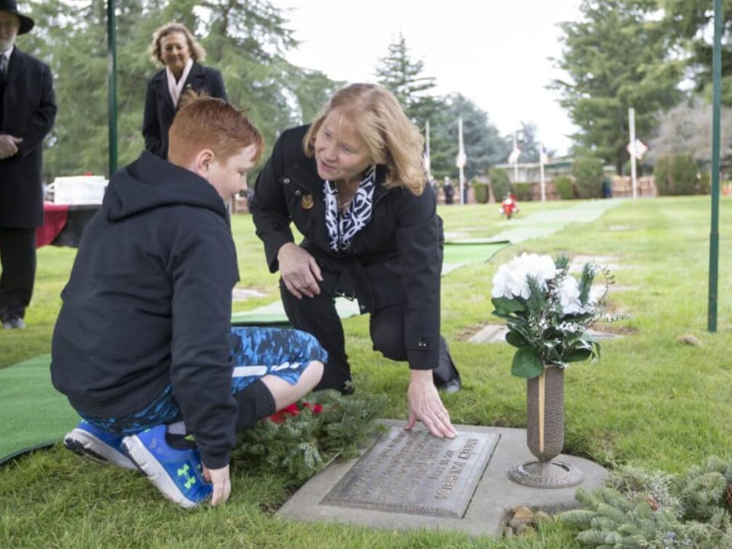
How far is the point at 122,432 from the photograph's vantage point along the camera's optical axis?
2.34 meters

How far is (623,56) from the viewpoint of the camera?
46.3 m

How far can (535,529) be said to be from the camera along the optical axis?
2166 mm

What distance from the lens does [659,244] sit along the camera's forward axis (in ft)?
35.3

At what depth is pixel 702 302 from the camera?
5.68 m

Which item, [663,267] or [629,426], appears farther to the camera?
[663,267]

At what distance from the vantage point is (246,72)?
1257 inches

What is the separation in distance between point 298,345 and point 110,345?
25.3 inches

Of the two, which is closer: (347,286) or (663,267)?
(347,286)

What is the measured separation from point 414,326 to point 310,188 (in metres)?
0.78

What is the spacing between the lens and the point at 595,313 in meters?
2.38

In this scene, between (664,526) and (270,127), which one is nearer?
(664,526)

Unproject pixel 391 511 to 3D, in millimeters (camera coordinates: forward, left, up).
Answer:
(2254, -70, -646)

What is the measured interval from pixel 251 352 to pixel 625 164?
154ft

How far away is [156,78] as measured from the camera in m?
5.42

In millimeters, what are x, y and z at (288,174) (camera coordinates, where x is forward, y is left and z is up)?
(3295, 311, 397)

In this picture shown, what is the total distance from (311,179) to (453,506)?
145cm

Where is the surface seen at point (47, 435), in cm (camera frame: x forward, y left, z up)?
(299, 117, -59)

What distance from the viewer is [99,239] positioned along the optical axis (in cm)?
224

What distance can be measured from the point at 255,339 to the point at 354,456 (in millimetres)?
507

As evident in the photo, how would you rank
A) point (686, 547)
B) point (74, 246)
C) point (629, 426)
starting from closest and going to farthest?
point (686, 547), point (629, 426), point (74, 246)

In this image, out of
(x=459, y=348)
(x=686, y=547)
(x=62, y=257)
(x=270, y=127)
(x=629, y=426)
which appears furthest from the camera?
(x=270, y=127)

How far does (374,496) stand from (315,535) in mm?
351
